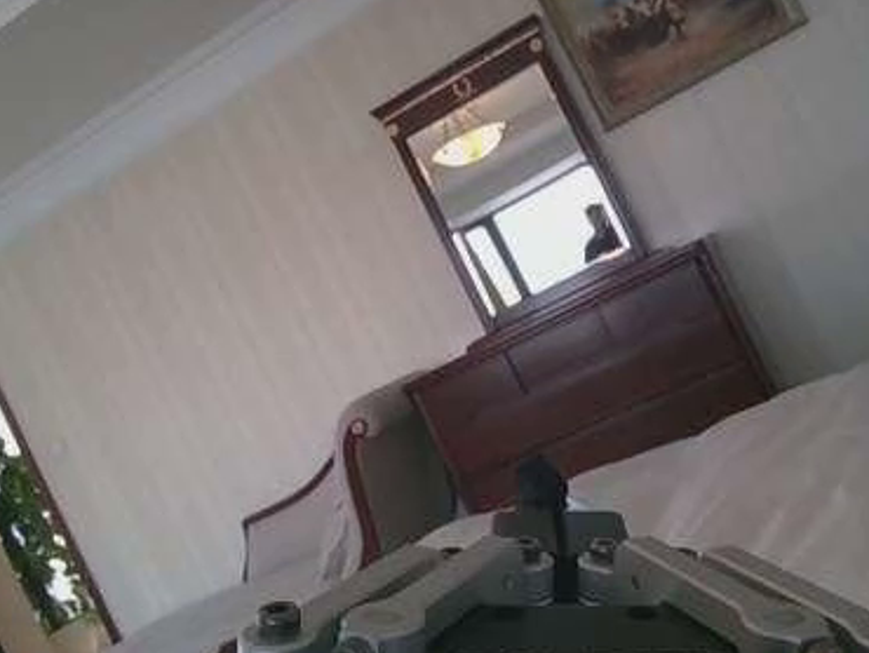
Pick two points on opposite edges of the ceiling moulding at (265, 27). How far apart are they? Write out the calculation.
Actual size ≈ 21.1 cm
Edge pixels: (254, 10), (285, 57)
Apparent size = √((285 − 254)² + (57 − 10)²) = 56 px
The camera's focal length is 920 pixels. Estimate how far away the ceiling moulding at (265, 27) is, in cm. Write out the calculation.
Depth = focal length × actual size ÷ apparent size = 920 × 21.1 ÷ 56 = 346.6 cm
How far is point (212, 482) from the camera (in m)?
4.053
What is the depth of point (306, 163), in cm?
374.1
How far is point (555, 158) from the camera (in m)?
3.462
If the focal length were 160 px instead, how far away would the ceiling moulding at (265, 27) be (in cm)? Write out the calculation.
Depth = focal length × actual size ÷ apparent size = 160 × 21.1 ÷ 56 = 60.3 cm
